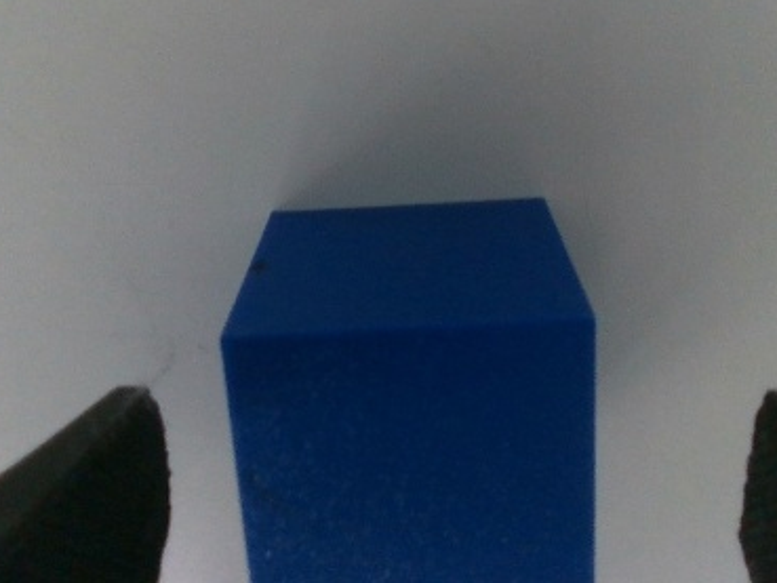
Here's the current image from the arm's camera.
| the blue cube @ (413, 384) horizontal offset from tool tip (millimeters; positive means left) | 6 |
| end effector to the blue cube @ (413, 384) axial (millimeters) | 19 |
